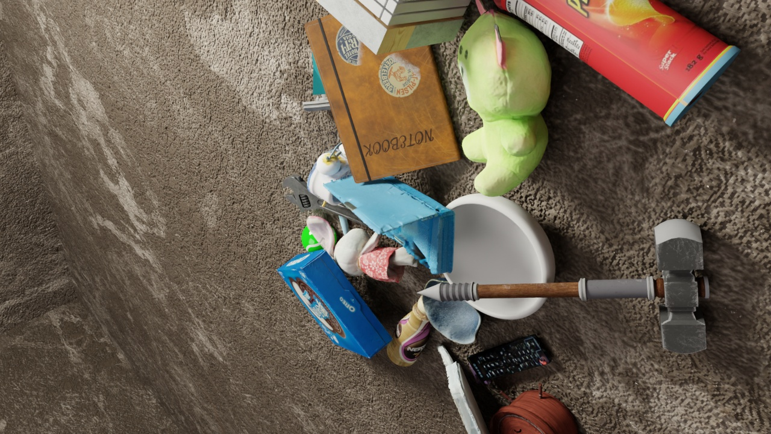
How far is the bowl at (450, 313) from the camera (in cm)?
84.4
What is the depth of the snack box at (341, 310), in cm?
101.6
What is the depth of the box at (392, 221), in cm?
78.2
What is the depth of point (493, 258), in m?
0.70
